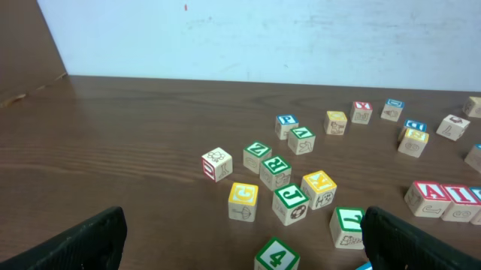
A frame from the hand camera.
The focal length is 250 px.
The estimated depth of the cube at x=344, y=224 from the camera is 0.242m.
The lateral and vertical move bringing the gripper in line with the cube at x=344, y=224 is 0.103m right and 0.115m down.
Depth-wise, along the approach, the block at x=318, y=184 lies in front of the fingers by 0.161m.
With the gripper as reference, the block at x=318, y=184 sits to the right.
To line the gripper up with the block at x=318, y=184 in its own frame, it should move 0.089m right and 0.106m down.
